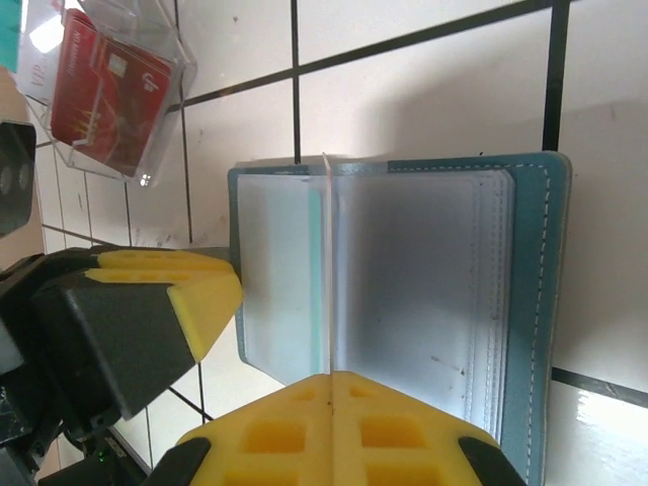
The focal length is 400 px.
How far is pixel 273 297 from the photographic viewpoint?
18.0cm

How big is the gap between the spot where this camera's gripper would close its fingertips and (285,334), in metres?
0.087

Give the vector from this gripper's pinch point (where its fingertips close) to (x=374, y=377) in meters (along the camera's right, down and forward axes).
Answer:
(0.016, 0.012, 0.049)

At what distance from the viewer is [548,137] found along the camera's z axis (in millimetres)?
106

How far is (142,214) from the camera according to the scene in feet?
0.969

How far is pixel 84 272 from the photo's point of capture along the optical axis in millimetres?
156

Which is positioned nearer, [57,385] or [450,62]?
[450,62]

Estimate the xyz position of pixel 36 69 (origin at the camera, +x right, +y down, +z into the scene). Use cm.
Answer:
(-17.6, -10.9, 24.3)

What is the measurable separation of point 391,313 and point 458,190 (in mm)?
46

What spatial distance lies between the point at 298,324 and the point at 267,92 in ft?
0.343

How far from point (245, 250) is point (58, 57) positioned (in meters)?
0.167

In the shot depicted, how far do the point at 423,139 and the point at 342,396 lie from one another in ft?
0.291

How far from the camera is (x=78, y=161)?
0.257 m

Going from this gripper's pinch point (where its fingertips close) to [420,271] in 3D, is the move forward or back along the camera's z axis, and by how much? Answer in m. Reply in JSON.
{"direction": "forward", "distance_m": 0.028}

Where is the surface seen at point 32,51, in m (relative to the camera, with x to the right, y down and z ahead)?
(-0.174, -0.117, 0.237)

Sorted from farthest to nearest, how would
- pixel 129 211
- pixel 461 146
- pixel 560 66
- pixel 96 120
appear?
pixel 129 211, pixel 96 120, pixel 461 146, pixel 560 66

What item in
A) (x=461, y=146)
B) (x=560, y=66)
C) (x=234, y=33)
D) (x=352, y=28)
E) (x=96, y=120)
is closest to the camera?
(x=560, y=66)

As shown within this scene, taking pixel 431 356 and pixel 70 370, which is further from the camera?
pixel 70 370

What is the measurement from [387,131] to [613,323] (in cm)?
8.8

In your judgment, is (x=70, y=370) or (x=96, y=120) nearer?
(x=70, y=370)

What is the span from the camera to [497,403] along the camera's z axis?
10.6 cm

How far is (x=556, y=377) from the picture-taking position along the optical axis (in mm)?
112

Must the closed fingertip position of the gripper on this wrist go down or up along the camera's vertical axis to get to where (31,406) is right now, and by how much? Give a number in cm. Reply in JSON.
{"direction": "down", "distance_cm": 2.1}

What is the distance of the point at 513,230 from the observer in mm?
97

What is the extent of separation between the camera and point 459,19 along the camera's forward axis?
0.387 ft

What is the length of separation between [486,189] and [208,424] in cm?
8.3

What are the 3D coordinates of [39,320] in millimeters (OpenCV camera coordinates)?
(-104, 27, 145)
